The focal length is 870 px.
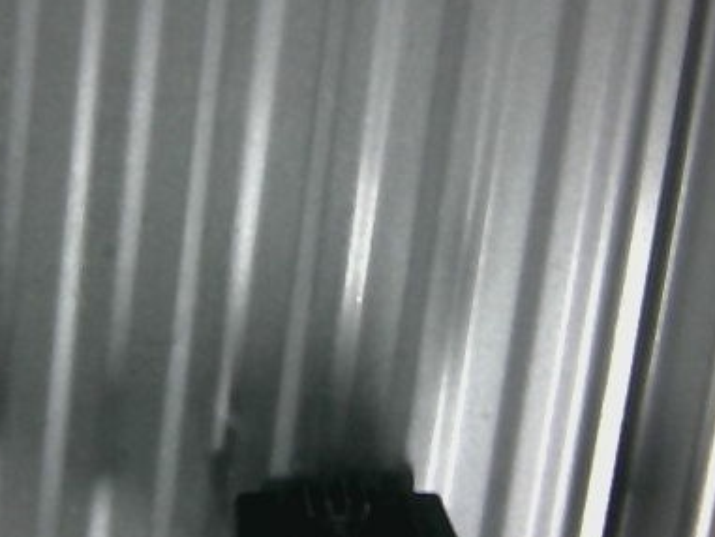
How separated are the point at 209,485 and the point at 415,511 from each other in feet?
0.121

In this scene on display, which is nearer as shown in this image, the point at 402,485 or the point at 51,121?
the point at 51,121

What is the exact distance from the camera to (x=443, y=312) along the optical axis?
159 millimetres

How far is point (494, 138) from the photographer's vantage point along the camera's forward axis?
0.510 ft

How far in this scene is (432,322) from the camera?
159mm

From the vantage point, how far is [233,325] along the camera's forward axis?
154 millimetres

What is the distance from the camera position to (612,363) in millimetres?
166

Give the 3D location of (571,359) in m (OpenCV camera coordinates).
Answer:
(0.039, 0.016, 0.164)

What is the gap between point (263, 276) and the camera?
153 millimetres

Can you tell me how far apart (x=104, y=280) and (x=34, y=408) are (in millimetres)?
26

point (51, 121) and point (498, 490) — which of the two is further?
point (498, 490)

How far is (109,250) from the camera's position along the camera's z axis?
148 millimetres

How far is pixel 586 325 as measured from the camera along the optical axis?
0.537 feet

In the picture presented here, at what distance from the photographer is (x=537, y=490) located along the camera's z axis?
167 mm

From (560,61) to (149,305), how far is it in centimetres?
8.3

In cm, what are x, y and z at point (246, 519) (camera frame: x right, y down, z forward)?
(-1.9, 4.2, 14.7)

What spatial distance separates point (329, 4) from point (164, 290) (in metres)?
0.057

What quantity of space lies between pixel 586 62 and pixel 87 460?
11.3cm

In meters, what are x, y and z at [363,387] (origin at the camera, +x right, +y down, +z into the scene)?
(0.001, 0.021, 0.159)
